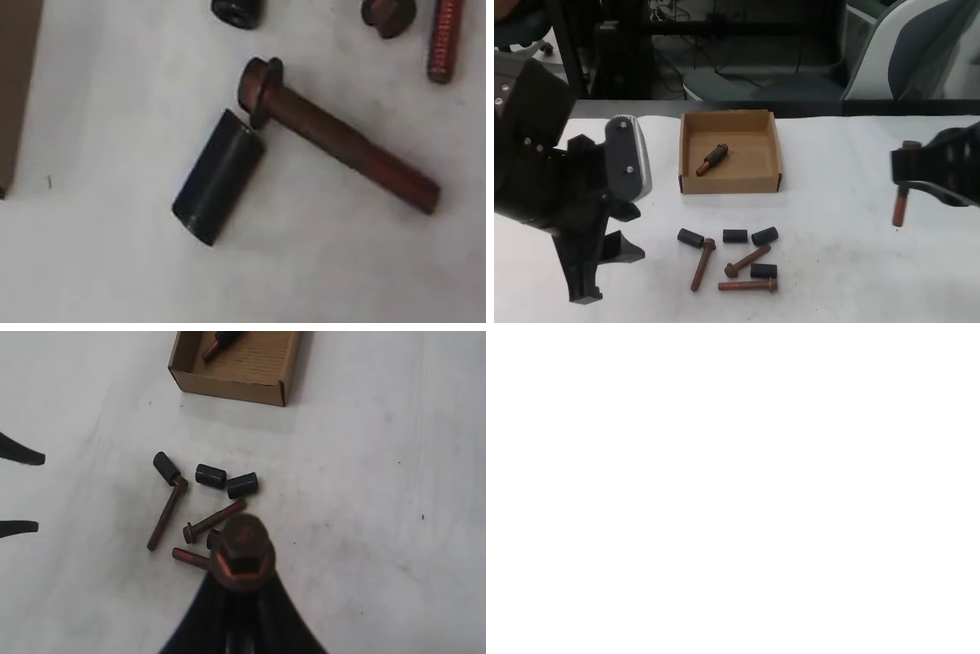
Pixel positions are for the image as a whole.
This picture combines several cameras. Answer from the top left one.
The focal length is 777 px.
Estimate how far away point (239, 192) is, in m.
0.231
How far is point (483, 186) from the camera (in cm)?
22.0
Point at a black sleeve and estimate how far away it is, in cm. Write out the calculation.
Position in the image: (217, 177)
Endpoints: (190, 230), (247, 125)
Size in pixels = √((247 − 190)² + (230 − 125)²) = 119 px
True size ≈ 3.5 cm
Distance from the camera = focal length × true size / size in pixels = 777 × 3.5 / 119 = 22.9 cm
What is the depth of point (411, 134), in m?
0.225
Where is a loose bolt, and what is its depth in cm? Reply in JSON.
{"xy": [336, 133], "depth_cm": 21.7}
